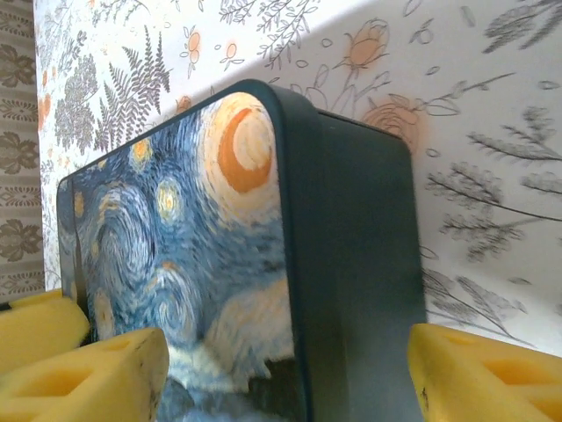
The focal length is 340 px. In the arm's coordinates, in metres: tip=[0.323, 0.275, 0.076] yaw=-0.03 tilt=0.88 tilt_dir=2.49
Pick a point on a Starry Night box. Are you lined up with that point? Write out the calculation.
Starry Night box: pixel (248, 229)
Going straight down, the gripper lands at: (287, 341)
Gap right in the image ≈ 0.002 m
Gap up in the image ≈ 0.031 m
Image right, in the arm's axes = (cos(yaw), sin(yaw)) = (cos(-0.03), sin(-0.03)) = (1.000, -0.030)
Image up, in the arm's axes = (-sin(yaw), cos(yaw)) = (0.030, 1.000)
Move = gap right * image right + gap up * image up = 0.002 * (1.000, -0.030) + 0.031 * (0.030, 1.000) = (0.003, 0.031) m
Target = tip + move = (0.323, 0.275) + (0.003, 0.031) = (0.326, 0.306) m
Length of the move = sqrt(0.003^2 + 0.031^2) = 0.031 m
Lined up (within 0.02 m)? 0.031 >= 0.02, so no
